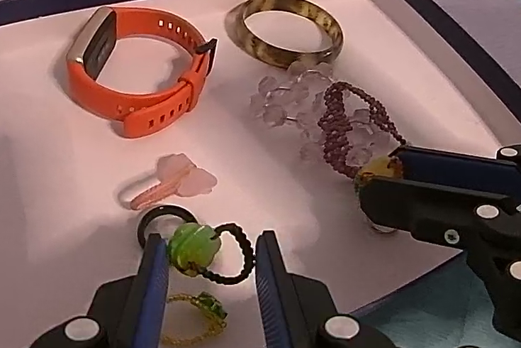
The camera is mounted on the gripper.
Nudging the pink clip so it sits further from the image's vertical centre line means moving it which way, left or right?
left
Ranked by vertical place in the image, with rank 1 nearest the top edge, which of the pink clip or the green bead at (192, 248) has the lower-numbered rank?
the pink clip
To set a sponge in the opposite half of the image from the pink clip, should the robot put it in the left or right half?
right
